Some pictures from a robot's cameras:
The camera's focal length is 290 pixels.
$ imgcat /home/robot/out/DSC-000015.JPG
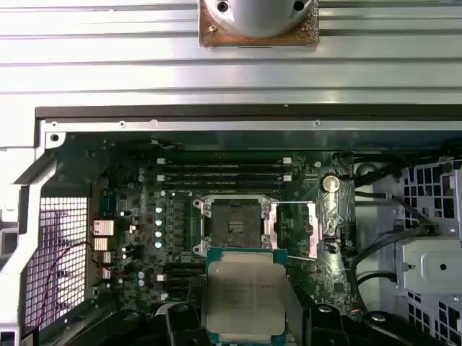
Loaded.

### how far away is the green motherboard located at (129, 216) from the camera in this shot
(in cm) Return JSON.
{"estimate_cm": 34.7}

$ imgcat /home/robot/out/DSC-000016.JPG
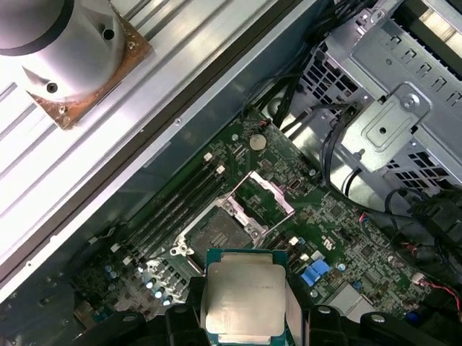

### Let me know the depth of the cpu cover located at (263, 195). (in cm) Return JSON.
{"estimate_cm": 33.8}

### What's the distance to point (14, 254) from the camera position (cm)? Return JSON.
{"estimate_cm": 18.8}

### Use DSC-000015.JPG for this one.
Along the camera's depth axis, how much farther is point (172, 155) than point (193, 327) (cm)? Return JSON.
{"estimate_cm": 26.1}

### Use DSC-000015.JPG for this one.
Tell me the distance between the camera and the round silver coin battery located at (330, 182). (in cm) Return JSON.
{"estimate_cm": 34.0}

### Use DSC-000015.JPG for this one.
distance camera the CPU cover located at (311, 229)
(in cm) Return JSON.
{"estimate_cm": 34.2}

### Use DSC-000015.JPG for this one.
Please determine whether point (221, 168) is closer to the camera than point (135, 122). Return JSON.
{"estimate": false}

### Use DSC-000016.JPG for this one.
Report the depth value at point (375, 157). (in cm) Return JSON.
{"estimate_cm": 25.9}

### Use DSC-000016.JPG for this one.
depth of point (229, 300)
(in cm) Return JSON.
{"estimate_cm": 15.3}

